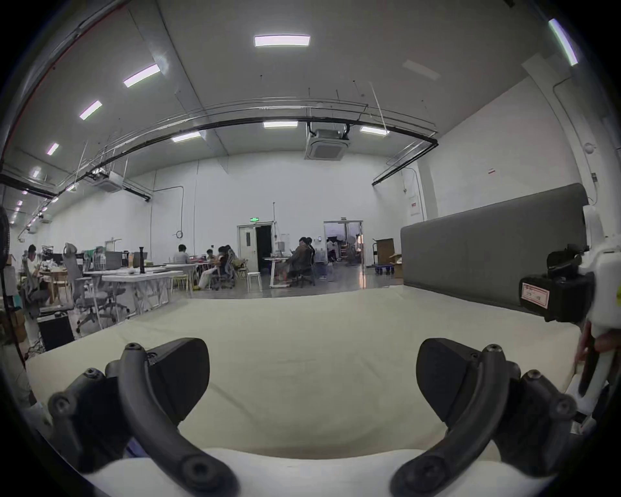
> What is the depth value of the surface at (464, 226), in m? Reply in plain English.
Maybe 0.80 m.
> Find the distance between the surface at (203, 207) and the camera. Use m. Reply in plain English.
Depth: 6.74 m.
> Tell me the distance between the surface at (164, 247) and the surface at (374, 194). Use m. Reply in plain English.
They're about 9.59 m apart.
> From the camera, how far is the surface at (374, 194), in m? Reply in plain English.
It's 7.78 m away.
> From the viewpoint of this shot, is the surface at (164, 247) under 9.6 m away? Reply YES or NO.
YES
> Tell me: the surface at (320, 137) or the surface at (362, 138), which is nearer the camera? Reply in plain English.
Looks like the surface at (320, 137).
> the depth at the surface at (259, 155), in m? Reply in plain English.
I'd say 7.16 m.
